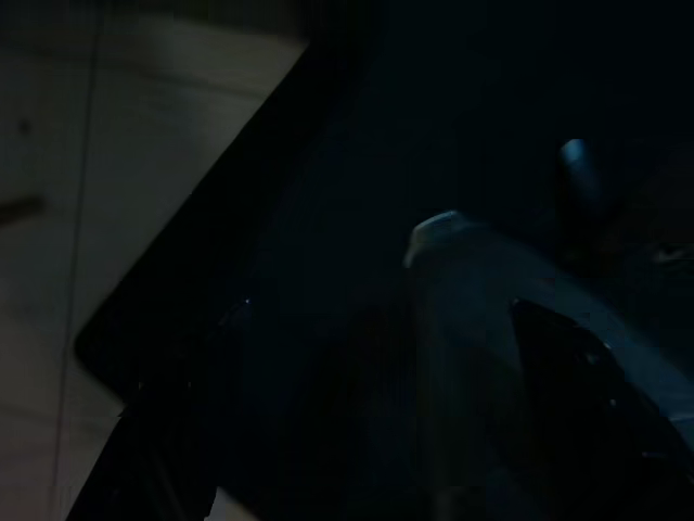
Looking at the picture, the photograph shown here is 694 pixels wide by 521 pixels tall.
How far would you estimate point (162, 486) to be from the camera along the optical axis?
0.070 meters
